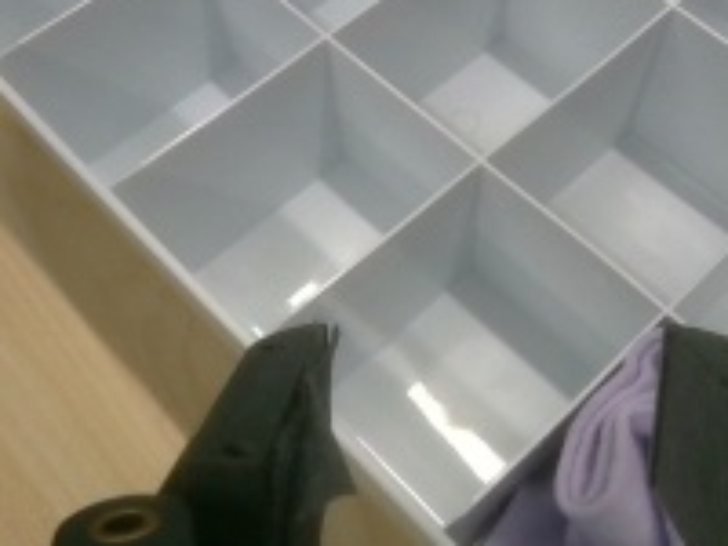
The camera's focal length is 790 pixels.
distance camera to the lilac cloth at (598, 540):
0.156 meters
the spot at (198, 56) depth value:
0.285 meters
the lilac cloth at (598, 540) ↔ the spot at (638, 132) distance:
0.158 meters
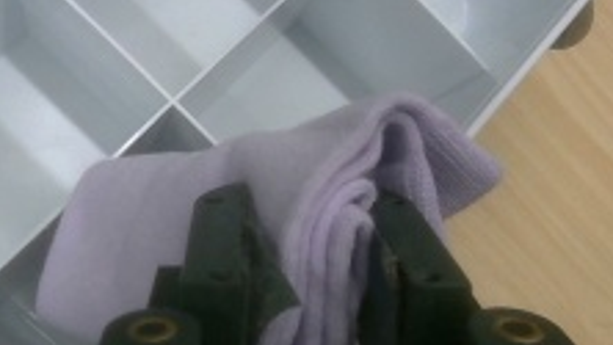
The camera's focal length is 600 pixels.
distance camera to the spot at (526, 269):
0.248 meters
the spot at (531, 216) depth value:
0.254 meters
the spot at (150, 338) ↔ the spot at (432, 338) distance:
0.033 meters
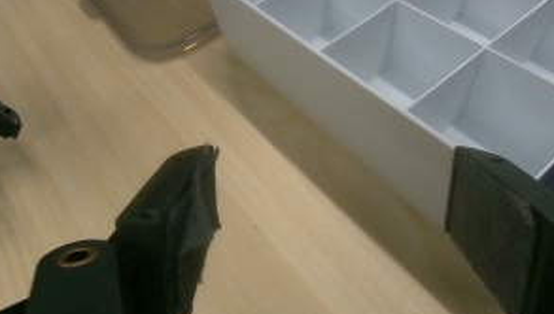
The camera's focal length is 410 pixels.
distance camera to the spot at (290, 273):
0.214 meters
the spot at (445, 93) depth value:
0.208 meters
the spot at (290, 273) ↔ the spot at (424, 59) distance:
0.150 meters
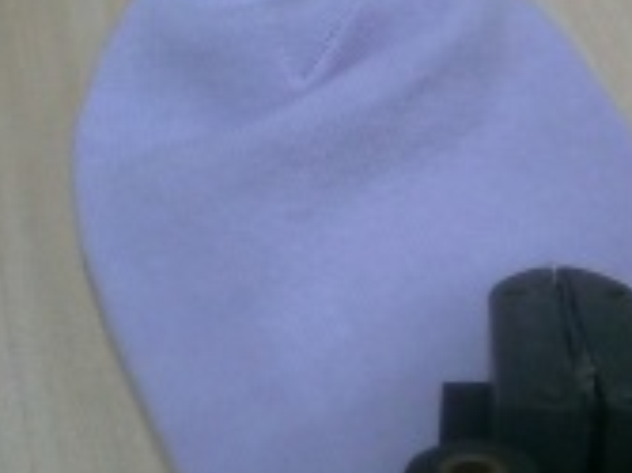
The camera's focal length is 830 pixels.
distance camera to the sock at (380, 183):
0.132 meters
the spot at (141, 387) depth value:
0.125 meters
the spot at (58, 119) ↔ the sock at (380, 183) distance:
0.056 meters
